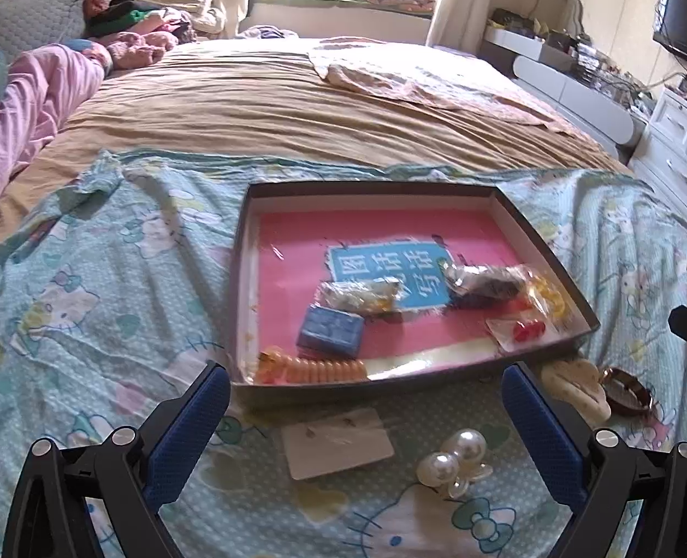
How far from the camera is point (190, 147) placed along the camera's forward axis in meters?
0.46

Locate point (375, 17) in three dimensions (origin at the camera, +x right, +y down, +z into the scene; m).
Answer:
(0.220, -2.065, 2.057)

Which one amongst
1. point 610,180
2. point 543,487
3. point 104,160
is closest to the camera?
point 543,487

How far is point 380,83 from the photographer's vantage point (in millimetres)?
715

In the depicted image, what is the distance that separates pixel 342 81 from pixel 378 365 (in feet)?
2.26

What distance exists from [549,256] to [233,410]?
32.3cm

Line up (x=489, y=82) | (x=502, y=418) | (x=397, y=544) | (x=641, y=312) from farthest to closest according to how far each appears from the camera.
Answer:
(x=489, y=82)
(x=641, y=312)
(x=502, y=418)
(x=397, y=544)

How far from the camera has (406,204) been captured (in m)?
0.38

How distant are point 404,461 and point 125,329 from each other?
0.791 ft

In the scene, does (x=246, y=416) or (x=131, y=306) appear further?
(x=131, y=306)

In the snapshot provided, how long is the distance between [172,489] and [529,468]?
228mm

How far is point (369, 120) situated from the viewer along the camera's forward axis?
1.831 feet

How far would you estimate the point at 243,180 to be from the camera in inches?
15.71

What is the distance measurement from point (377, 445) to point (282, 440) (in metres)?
0.06

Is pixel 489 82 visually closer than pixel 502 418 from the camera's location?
No

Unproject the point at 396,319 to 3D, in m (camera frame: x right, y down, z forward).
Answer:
(0.043, 0.033, 0.270)

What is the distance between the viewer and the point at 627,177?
56.9cm

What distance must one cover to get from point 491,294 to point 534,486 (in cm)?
16.4

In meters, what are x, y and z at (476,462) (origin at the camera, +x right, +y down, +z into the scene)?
(0.078, 0.111, 0.169)

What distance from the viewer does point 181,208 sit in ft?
1.09

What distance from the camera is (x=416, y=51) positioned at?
1216mm

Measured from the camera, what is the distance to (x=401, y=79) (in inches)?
30.17

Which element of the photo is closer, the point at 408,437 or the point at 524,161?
the point at 408,437
